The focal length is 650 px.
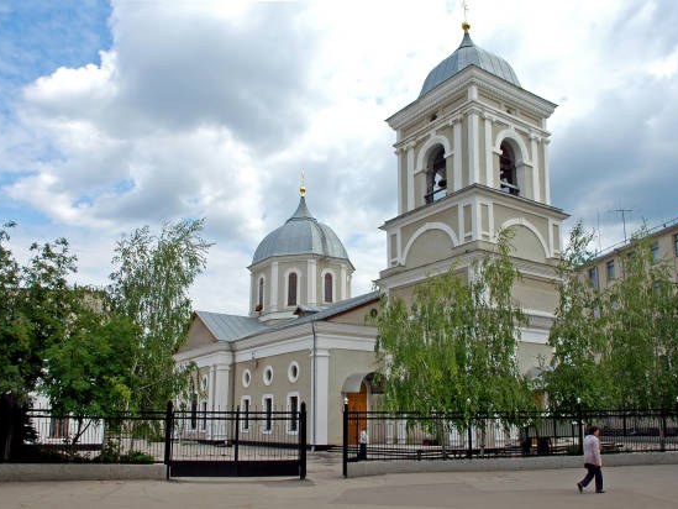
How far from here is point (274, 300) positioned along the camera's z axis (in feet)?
134

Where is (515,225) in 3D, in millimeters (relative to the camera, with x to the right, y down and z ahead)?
(6920, -1137, 25524)

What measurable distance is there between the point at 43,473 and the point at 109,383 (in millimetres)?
2376

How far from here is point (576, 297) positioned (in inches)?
804

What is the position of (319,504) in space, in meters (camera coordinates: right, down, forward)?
(-0.34, 4.27, 11.13)

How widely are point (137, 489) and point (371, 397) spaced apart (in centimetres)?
1689

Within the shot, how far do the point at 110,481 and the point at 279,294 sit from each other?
2676 cm

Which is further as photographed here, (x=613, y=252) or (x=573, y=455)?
(x=613, y=252)

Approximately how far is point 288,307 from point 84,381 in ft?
83.7

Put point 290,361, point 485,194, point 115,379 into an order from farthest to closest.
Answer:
point 290,361 > point 485,194 > point 115,379

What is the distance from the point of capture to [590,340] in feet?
62.8

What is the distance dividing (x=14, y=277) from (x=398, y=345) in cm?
1003

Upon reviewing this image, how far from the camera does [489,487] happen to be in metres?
13.3

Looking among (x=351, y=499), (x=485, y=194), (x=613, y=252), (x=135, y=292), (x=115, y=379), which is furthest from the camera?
(x=613, y=252)

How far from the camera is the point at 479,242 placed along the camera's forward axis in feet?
78.2

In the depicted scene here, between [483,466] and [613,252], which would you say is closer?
[483,466]

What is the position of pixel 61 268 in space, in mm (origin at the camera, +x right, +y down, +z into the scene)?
(-7132, 364, 16742)

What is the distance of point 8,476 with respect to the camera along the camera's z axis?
14203mm

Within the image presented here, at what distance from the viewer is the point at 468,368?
17262mm

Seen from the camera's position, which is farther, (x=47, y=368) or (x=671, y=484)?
(x=47, y=368)

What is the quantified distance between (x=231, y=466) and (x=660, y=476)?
32.2ft

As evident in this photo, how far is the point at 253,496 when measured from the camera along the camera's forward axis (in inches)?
484

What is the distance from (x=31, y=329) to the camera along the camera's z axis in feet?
49.9
